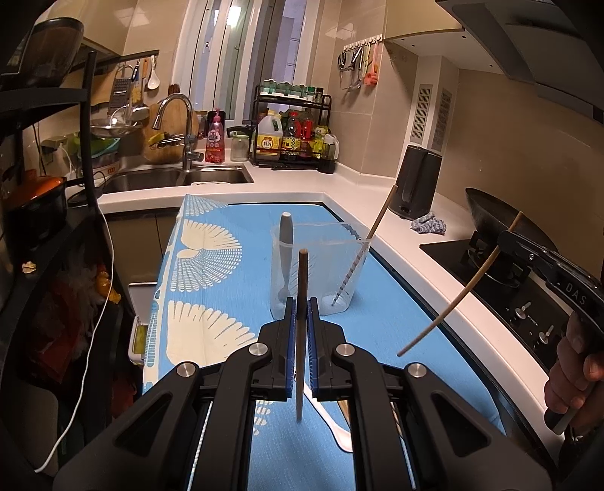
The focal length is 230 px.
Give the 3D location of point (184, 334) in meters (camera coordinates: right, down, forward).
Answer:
(-0.173, 0.130, 0.291)

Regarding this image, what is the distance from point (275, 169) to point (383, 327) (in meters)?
0.861

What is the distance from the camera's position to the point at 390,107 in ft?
2.694

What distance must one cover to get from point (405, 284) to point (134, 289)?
905mm

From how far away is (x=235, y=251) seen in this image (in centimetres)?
50.5

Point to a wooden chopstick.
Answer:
(300,363)

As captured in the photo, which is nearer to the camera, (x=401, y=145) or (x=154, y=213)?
(x=154, y=213)

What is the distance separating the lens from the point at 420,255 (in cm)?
50.7

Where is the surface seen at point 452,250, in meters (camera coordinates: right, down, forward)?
(0.418, 0.014, 0.551)

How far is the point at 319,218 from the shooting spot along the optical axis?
2.346ft

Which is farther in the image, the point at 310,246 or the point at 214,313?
the point at 214,313

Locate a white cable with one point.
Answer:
(113, 264)

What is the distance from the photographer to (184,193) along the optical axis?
651 millimetres

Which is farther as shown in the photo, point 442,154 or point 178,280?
point 442,154

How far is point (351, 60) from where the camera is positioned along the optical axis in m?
0.813

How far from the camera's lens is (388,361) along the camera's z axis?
0.310m

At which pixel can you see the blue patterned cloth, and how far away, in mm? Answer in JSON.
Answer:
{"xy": [211, 287], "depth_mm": 395}

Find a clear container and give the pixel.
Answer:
[340, 271]

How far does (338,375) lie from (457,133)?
113.4 centimetres

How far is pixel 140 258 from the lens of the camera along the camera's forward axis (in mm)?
683

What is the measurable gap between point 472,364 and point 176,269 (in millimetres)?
583

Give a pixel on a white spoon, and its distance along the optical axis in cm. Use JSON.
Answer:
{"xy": [342, 438], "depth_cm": 19.6}

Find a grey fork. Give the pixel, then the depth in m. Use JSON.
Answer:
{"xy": [286, 241], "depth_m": 0.286}
